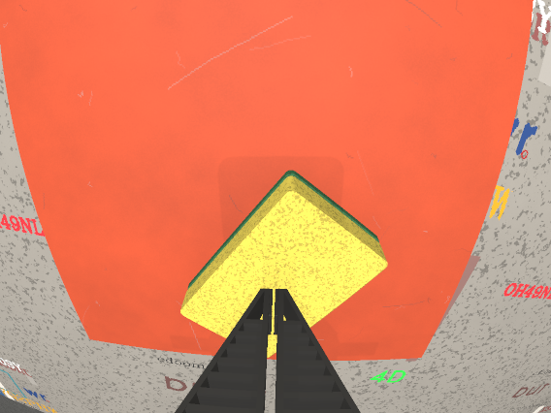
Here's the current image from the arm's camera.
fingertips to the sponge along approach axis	1 centimetre
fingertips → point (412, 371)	17 centimetres
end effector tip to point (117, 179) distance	10 centimetres
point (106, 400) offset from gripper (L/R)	Left by 18 centimetres
